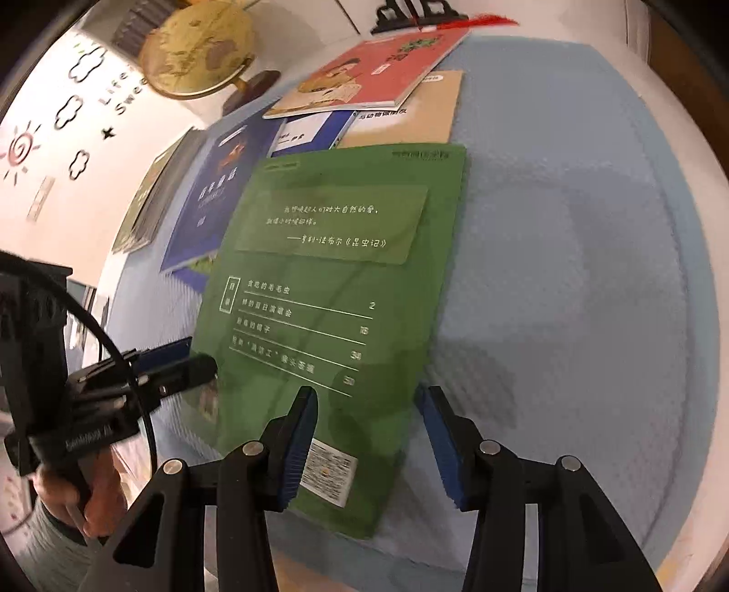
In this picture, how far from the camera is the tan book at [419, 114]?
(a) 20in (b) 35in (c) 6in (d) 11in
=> (c)
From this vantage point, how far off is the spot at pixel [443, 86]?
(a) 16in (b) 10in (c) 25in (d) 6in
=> (d)
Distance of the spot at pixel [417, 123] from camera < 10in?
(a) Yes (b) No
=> (a)
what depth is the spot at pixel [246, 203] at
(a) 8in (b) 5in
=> (a)
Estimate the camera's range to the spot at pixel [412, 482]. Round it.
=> 5in
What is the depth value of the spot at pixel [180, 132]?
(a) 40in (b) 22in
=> (b)
